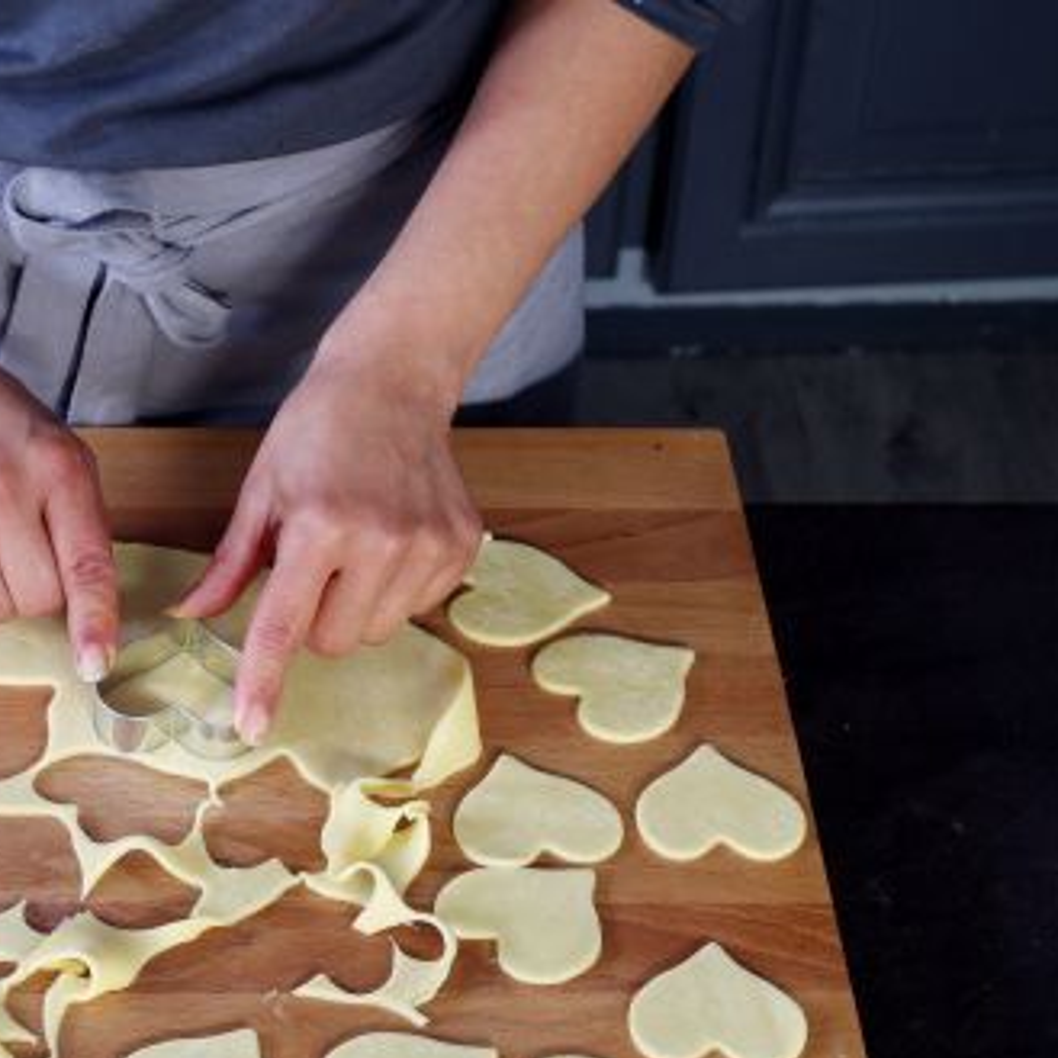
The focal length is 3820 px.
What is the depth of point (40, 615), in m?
1.514
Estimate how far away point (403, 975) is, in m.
1.400
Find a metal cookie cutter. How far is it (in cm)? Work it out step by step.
Pixel: (168, 712)
Edges: (94, 731), (239, 657)
Size in pixels = sqrt((239 - 94)**2 + (731 - 657)**2) = 163 px
True size ~ 6.3 cm
Depth = focal length * true size / size in pixels = 3820 * 6.3 / 163 = 147.6 cm
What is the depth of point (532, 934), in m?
1.415
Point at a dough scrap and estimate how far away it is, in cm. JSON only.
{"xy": [78, 950], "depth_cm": 138.9}
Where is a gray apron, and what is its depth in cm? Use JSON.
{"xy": [91, 281], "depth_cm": 157.7}
